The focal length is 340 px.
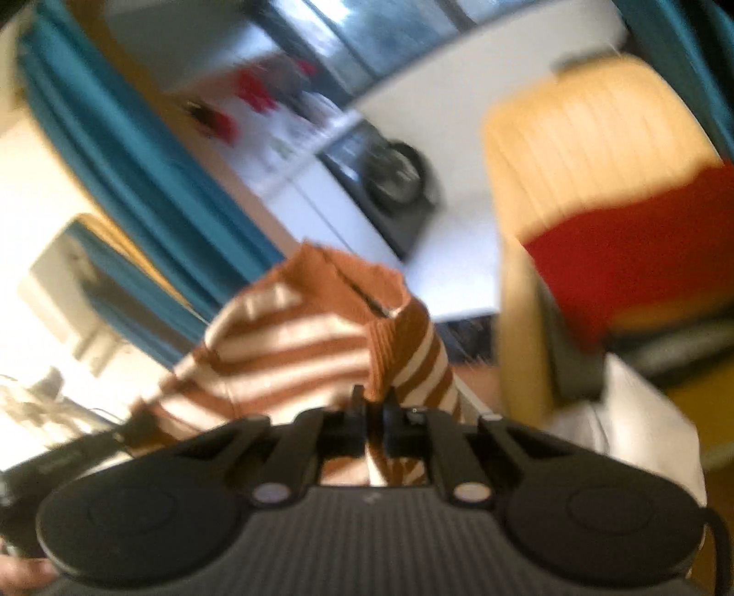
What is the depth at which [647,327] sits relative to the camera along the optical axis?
13.83 inches

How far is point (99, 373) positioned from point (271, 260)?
309.9 centimetres

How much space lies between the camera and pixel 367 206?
1.97 meters

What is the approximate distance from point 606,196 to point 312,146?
1648 millimetres

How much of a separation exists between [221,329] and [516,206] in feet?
1.82

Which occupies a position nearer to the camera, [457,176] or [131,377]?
[457,176]

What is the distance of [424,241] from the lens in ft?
7.30

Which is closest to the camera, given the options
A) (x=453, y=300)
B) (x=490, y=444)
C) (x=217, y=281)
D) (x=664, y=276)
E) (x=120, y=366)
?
(x=490, y=444)

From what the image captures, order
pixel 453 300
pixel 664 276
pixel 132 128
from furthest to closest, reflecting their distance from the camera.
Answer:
pixel 453 300, pixel 132 128, pixel 664 276

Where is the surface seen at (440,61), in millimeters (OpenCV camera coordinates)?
(427, -1566, 1665)

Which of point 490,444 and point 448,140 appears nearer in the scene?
point 490,444

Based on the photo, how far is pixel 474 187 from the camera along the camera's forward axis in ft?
7.34

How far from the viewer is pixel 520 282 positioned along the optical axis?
52.0 cm

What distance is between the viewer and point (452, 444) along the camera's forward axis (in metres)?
0.08

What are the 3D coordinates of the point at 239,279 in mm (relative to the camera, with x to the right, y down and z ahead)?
(-530, -136, 1286)

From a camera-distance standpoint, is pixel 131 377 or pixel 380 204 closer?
pixel 380 204

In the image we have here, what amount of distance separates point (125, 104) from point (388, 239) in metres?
1.65

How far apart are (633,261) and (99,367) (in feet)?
13.39

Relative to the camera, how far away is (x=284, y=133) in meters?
2.11

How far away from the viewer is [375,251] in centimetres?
202.0

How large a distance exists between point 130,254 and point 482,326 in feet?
5.71

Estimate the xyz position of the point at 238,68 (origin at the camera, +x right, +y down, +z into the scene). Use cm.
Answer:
(-81.3, -149.1, 156.1)

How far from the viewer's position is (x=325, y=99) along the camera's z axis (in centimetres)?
217.6
